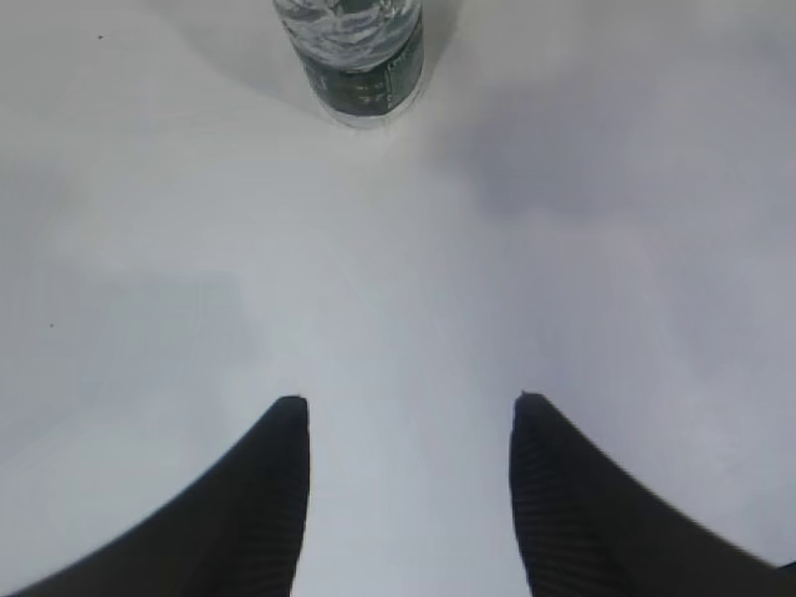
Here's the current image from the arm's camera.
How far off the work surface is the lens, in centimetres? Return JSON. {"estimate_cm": 32.1}
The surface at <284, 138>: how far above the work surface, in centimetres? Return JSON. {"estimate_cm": 0.0}
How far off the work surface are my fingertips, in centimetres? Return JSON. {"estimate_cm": 19.8}
